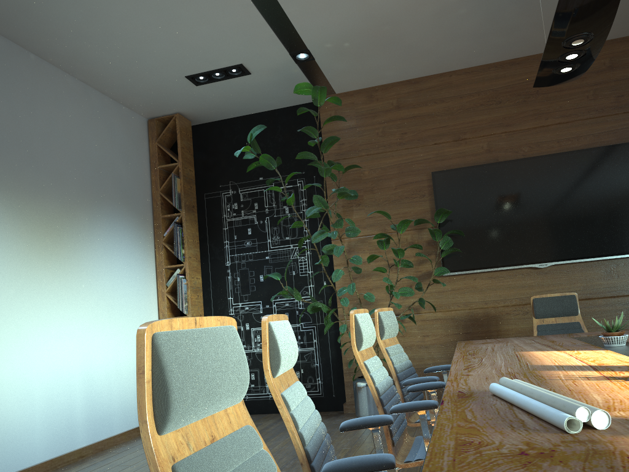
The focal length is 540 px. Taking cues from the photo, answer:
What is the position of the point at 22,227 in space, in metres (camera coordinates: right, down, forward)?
(-2.48, -0.29, 4.63)

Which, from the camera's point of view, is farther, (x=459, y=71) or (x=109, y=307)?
(x=459, y=71)

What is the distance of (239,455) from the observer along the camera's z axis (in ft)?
3.83

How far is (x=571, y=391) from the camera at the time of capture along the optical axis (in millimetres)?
1712

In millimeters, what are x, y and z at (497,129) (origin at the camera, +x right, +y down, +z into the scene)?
(2002, -1439, 5943)

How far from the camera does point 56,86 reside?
17.2 ft

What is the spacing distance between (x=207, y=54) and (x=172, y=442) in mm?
4928

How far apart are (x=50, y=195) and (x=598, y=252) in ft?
17.6

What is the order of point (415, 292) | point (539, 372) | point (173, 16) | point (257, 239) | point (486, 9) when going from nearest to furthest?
point (539, 372)
point (173, 16)
point (486, 9)
point (415, 292)
point (257, 239)

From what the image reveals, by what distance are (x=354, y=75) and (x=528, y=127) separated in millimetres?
1972

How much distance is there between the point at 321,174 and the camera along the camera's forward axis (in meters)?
4.99

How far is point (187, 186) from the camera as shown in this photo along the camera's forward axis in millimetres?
6601

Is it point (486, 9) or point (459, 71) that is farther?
point (459, 71)

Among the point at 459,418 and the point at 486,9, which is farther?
the point at 486,9

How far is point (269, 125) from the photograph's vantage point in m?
6.79

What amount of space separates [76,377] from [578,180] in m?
5.33

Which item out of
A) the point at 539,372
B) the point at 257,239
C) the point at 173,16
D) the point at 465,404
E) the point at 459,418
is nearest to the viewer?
the point at 459,418

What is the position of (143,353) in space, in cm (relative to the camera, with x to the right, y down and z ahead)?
(-30, 16, 97)

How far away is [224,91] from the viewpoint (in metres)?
6.14

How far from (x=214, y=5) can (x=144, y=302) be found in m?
3.32

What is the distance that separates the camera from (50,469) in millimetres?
4587

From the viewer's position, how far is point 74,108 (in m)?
5.45

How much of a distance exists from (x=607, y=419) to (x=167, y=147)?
6465 millimetres
